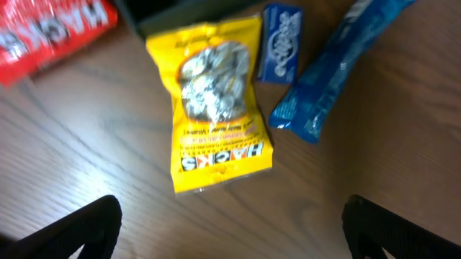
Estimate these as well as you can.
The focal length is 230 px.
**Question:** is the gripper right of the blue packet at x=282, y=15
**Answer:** no

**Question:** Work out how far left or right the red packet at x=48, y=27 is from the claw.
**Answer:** 15.2 cm left

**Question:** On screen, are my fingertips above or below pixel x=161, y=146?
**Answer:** below

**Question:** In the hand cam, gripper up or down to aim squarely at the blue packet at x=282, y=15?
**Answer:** up

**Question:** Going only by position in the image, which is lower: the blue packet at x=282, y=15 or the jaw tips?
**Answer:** the jaw tips

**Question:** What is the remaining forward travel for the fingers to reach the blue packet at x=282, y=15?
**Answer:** 18.5 cm

